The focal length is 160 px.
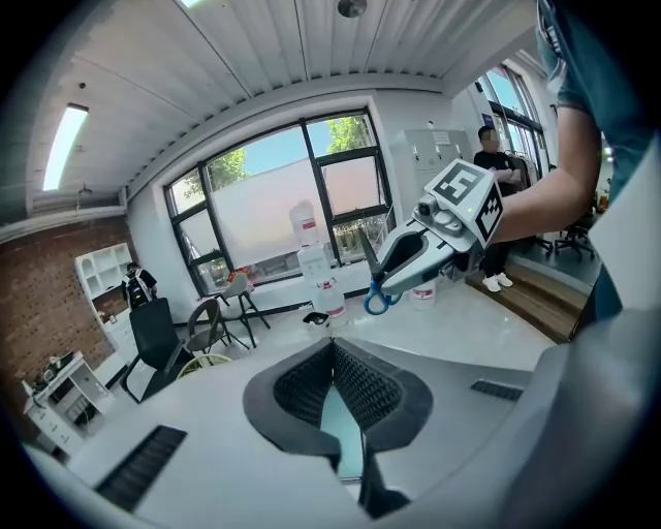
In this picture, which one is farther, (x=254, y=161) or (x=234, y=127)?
(x=254, y=161)

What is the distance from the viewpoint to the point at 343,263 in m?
2.635

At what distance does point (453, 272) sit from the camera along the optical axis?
200 millimetres

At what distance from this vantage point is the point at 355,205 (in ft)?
8.075

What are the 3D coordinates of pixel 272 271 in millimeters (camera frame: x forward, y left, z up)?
(2694, 1078, -182)

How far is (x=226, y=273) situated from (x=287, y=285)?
1.381 m

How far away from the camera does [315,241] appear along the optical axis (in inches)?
77.48

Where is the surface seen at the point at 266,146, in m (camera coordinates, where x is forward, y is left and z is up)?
(2.091, 1.058, 1.866)

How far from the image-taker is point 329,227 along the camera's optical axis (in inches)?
96.74

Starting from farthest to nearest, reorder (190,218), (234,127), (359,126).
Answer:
(190,218)
(359,126)
(234,127)

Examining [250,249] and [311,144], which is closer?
[311,144]

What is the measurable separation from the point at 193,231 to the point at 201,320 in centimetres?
175.4

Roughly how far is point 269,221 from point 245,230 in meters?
0.467

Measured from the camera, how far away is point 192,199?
2.271 m

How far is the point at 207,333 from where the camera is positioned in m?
1.407

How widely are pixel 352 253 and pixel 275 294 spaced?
4.738ft

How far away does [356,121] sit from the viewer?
2.038 m

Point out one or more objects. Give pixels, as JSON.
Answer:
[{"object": "scissors", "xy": [378, 296]}]
